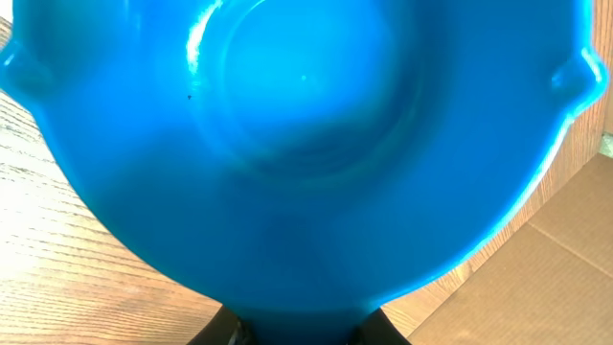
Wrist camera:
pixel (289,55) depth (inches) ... 4
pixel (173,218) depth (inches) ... 3
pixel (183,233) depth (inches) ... 3
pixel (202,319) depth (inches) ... 14
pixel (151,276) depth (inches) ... 11
